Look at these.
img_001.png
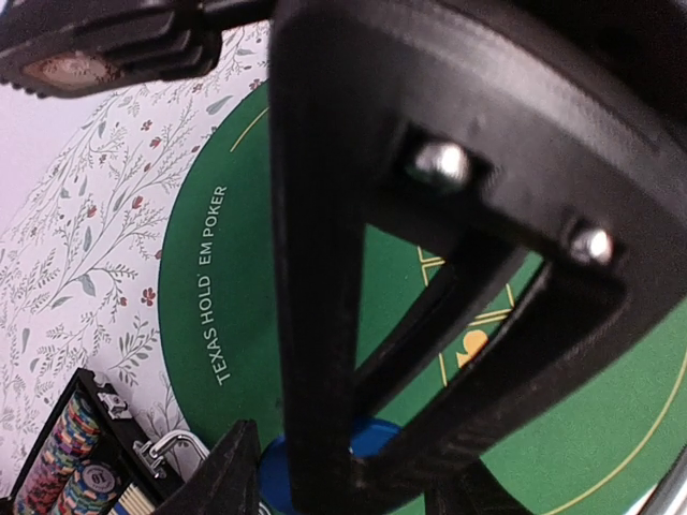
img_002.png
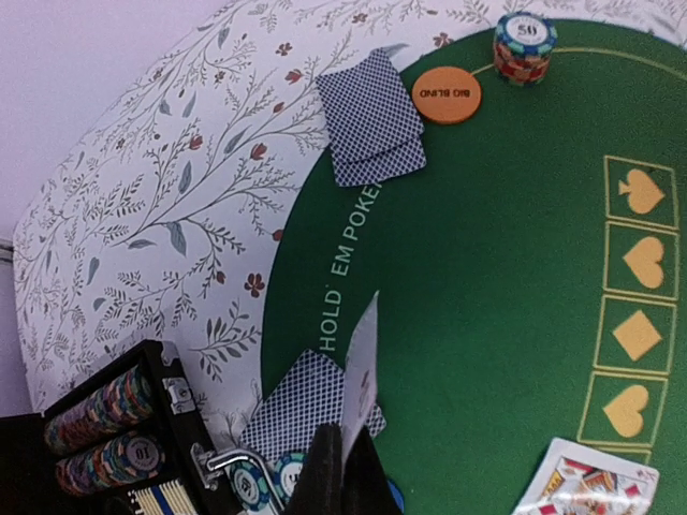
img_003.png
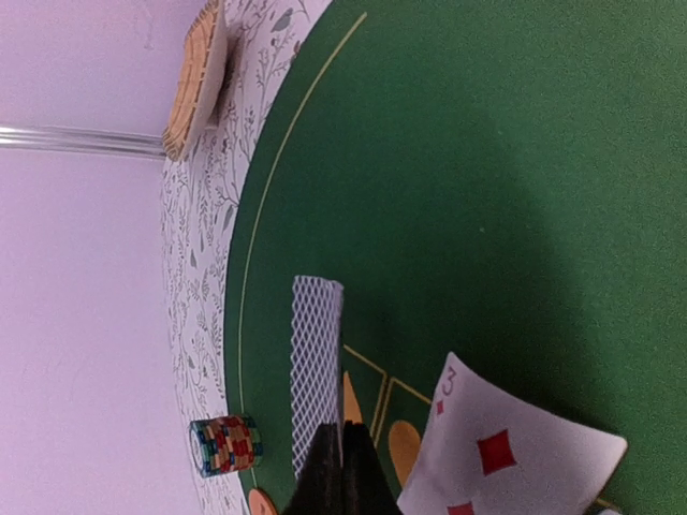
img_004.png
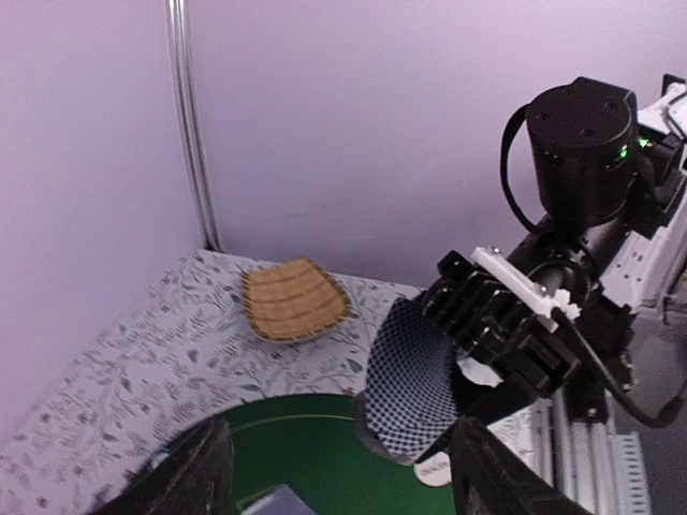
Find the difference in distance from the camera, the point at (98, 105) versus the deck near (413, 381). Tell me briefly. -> Estimated 302 mm.
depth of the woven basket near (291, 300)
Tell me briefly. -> 624 mm.
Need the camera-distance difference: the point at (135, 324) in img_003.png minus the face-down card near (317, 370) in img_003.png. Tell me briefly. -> Roughly 371 mm farther from the camera.
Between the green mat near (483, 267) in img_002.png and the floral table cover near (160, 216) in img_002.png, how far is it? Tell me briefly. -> Best guess: 266 mm.
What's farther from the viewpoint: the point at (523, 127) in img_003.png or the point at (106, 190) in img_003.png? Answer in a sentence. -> It would be the point at (106, 190) in img_003.png.
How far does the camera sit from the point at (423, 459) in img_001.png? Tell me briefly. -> Approximately 50 mm.
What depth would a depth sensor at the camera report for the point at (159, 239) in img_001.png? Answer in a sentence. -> It's 303 mm away.
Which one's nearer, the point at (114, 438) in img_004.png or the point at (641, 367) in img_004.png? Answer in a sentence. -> The point at (114, 438) in img_004.png is nearer.
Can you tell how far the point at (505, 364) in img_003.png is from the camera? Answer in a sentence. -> It's about 89 mm away.
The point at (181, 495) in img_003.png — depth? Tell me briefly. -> About 392 mm from the camera.
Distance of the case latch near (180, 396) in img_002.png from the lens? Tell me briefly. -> Approximately 227 mm.
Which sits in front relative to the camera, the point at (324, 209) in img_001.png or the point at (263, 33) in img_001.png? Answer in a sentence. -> That would be the point at (324, 209) in img_001.png.
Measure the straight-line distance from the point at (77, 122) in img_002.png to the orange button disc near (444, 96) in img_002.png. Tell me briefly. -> roughly 444 mm
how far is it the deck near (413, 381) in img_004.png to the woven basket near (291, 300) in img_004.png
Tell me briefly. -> roughly 468 mm
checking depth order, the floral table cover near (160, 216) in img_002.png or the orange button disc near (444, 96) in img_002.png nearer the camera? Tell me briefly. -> the orange button disc
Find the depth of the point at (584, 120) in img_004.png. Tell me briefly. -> Estimated at 143 mm.
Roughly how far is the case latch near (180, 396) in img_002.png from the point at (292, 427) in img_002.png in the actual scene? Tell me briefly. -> Roughly 82 mm.
